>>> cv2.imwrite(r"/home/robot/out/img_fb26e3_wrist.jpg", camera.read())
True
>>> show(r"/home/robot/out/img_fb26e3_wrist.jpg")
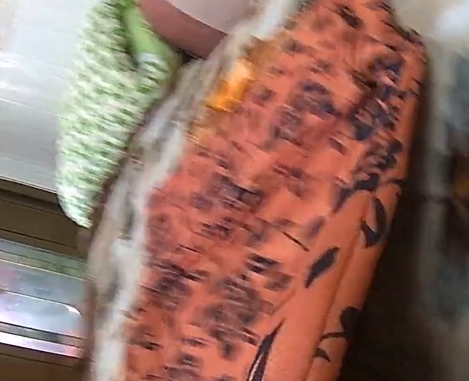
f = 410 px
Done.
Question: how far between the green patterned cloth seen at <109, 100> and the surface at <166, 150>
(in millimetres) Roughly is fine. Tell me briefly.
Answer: My estimate is 179 mm.

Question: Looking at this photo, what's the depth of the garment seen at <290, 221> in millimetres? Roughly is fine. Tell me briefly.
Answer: It's about 322 mm away.

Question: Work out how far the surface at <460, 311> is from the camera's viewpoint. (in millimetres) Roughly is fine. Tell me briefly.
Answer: Roughly 179 mm from the viewpoint.

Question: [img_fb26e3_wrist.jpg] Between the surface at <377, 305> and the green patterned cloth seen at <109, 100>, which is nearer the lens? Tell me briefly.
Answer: It looks like the surface at <377, 305> is nearer.

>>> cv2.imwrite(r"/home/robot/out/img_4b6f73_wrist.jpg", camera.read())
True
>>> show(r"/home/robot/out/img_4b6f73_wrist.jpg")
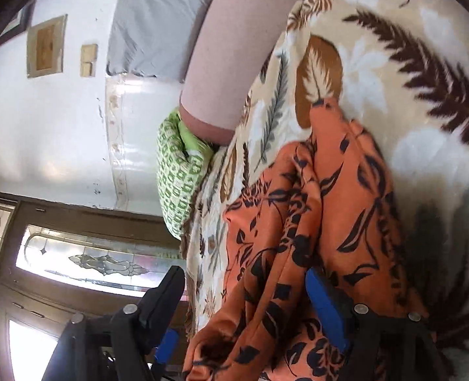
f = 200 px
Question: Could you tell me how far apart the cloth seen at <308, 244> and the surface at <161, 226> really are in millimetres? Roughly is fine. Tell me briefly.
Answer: Roughly 1374 mm.

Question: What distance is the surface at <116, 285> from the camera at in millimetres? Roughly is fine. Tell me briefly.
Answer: Depth: 998 mm.

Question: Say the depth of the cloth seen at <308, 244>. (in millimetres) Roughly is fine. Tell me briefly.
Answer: Somewhere near 126 mm.

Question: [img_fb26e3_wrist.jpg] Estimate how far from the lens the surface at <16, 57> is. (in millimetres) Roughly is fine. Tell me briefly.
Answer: Roughly 1092 mm from the viewpoint.

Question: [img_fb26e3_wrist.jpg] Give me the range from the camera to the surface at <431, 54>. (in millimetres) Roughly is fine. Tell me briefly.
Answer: 271 mm from the camera.

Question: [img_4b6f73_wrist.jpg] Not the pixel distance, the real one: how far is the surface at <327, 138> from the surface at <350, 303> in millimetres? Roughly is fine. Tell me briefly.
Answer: They're about 133 mm apart.

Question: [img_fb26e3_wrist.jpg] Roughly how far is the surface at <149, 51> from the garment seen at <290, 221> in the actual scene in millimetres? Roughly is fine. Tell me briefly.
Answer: I'd say 602 mm.

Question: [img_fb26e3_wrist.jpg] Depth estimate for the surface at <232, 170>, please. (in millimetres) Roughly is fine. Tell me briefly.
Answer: Maybe 443 mm.

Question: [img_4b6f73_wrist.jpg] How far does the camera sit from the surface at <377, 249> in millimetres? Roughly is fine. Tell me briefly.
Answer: About 87 mm from the camera.

